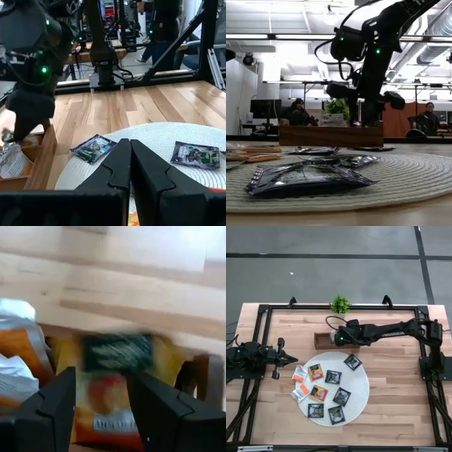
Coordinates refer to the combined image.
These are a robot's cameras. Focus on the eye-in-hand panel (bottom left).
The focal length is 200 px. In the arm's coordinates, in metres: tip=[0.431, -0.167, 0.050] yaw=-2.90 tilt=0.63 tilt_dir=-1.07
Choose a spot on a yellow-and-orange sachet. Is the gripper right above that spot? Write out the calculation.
Yellow-and-orange sachet: pixel (116, 382)
Going straight down, the gripper lands at: (103, 374)
Offset right in the image ≈ 0.006 m
Offset up in the image ≈ -0.005 m
Image right, in the arm's axes = (cos(yaw), sin(yaw)) = (cos(-2.90), sin(-2.90)) = (-0.971, -0.239)
Image up, in the arm's axes = (-sin(yaw), cos(yaw)) = (0.239, -0.971)
Move = offset right × image right + offset up × image up = 0.006 × (-0.971, -0.239) + (-0.005) × (0.239, -0.971) = (-0.007, 0.003) m
Target = tip + move = (0.431, -0.167) + (-0.007, 0.003) = (0.424, -0.164) m
Distance to move = √((-0.007)² + 0.003²) = 0.008 m
Lined up (within 0.02 m)? 0.008 < 0.02, so yes
